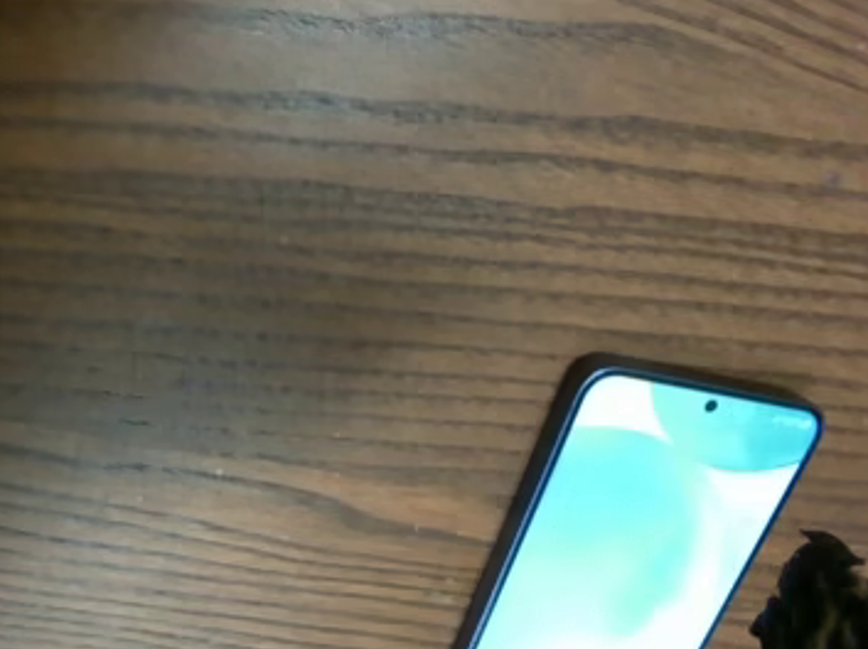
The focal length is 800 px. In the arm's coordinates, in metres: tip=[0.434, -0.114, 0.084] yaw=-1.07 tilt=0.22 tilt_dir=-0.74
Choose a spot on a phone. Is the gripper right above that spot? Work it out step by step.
Phone: at (674, 446)
Going straight down, the gripper lands at: (250, 326)
Offset right in the picture ≈ 0.106 m
Offset up in the picture ≈ -0.038 m
Picture right, in the arm's axes = (cos(yaw), sin(yaw)) = (cos(-1.07), sin(-1.07)) = (0.480, -0.877)
Picture up, in the arm's axes = (-sin(yaw), cos(yaw)) = (0.877, 0.480)
Move = offset right * picture right + offset up * picture up = 0.106 * (0.480, -0.877) + (-0.038) * (0.877, 0.480) = (0.018, -0.111) m
Goal = tip + move = (0.434, -0.114) + (0.018, -0.111) = (0.452, -0.225) m
Distance to move = sqrt(0.018^2 + (-0.111)^2) = 0.112 m
Lined up (within 0.02 m)? 0.112 >= 0.02, so no
